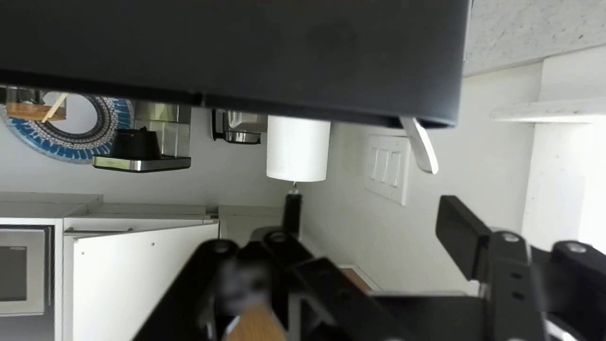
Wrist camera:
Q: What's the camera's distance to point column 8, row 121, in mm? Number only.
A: 1261
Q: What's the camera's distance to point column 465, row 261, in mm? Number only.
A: 139
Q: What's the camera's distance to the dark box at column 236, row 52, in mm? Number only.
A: 98
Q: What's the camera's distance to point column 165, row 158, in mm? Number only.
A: 1063
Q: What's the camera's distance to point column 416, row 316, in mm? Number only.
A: 86
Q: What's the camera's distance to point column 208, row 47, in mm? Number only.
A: 96
